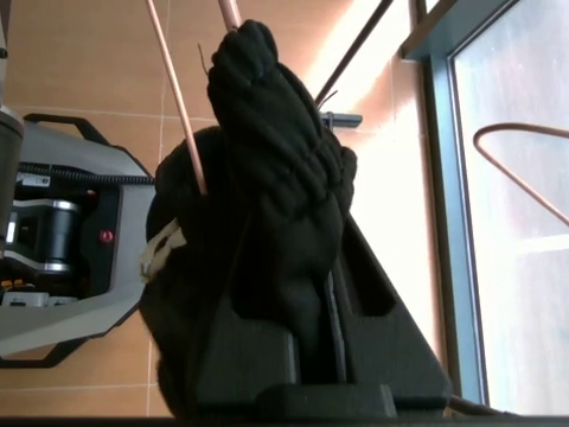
[request] What's the 3D distance pixel x=114, y=192 to pixel x=25, y=172 (m)?
[reply] 0.22
[request] Compare pixel x=25, y=172 with pixel x=130, y=346: which one is closer to the camera?
[reply] pixel x=25, y=172
[request] depth from camera for pixel x=395, y=174
I need it in m.
[reply] 1.37
[request] camera to pixel x=436, y=122 distance pls
I need it in m.
[reply] 1.39
[request] If you measured straight from pixel x=395, y=174 to pixel x=468, y=286 with a ruler, what would you get (m)?
[reply] 0.46
